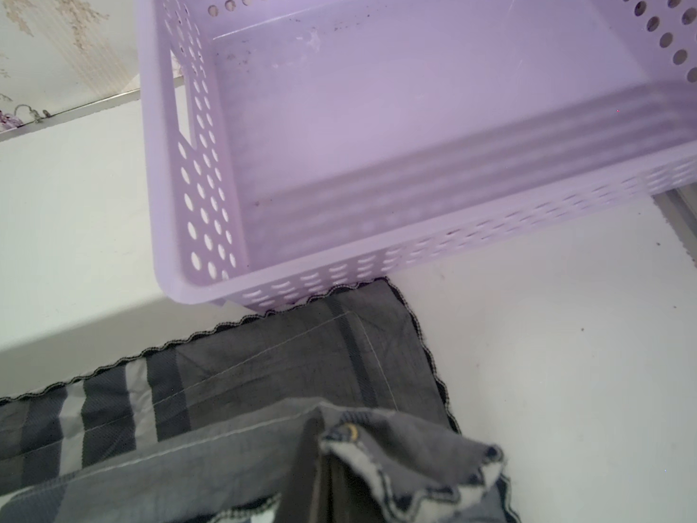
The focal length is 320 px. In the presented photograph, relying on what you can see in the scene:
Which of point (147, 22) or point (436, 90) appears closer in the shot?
point (147, 22)

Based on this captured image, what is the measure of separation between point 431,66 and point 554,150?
106mm

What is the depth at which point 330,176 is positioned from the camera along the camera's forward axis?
0.23m

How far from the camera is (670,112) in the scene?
241mm

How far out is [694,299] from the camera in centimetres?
20.9

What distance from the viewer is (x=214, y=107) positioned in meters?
0.23

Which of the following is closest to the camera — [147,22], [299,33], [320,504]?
[320,504]

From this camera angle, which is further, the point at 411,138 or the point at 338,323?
the point at 411,138

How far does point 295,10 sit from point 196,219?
0.22 metres

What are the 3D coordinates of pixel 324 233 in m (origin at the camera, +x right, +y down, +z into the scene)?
(-0.017, -0.018, 0.217)

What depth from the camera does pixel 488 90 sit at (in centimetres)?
24.8

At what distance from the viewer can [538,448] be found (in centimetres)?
18.4

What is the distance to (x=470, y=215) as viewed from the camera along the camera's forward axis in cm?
13.6

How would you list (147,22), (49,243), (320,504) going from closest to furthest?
(320,504) → (147,22) → (49,243)

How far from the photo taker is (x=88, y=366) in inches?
7.49

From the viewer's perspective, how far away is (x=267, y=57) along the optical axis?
259 mm

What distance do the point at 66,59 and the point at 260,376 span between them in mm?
300

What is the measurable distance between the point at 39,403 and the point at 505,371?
28.6 cm

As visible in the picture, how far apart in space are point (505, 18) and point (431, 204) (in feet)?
0.55

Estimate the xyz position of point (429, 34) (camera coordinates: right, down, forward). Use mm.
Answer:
(65, -172, 264)

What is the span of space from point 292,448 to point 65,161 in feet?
0.91

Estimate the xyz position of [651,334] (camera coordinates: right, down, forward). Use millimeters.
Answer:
(173, 39, 203)
